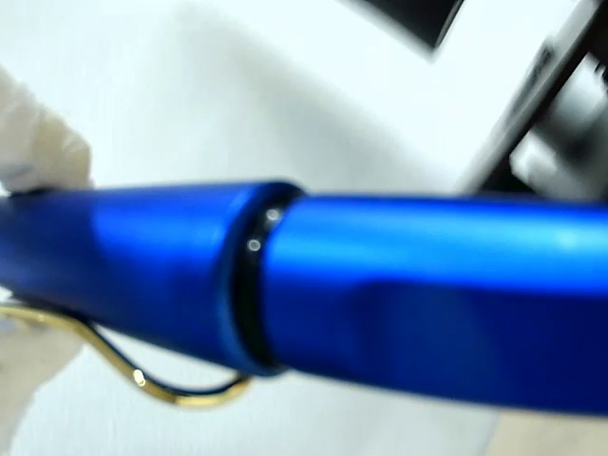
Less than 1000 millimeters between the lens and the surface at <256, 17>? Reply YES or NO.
YES
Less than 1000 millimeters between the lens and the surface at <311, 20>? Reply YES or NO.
YES
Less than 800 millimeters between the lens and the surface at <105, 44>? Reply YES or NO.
YES
